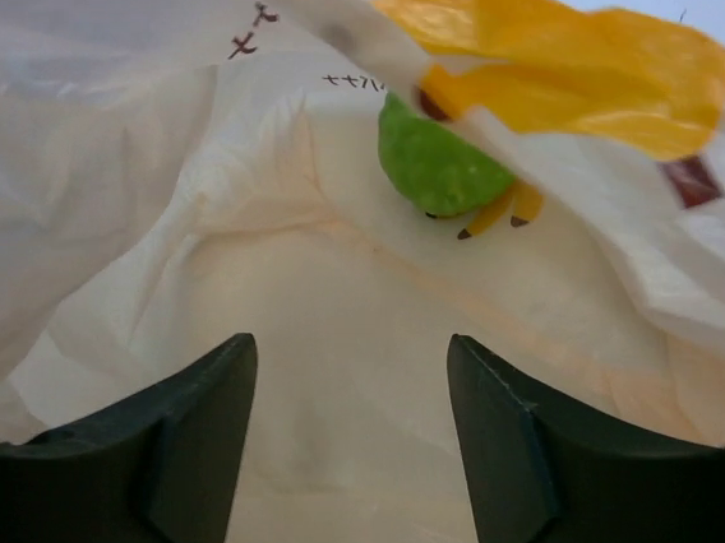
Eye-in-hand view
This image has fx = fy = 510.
which is nearer, the spot at [211, 482] or the spot at [587, 250] The spot at [211, 482]
Can you tell how far the spot at [337, 247] is from the camera? 28.0 cm
Estimate the camera's range to the spot at [50, 459]. 5.2 cm
How far back from the lens is the spot at [135, 427]? 7.8 cm
How far does the camera sit from the spot at [552, 383]? 21.9 cm
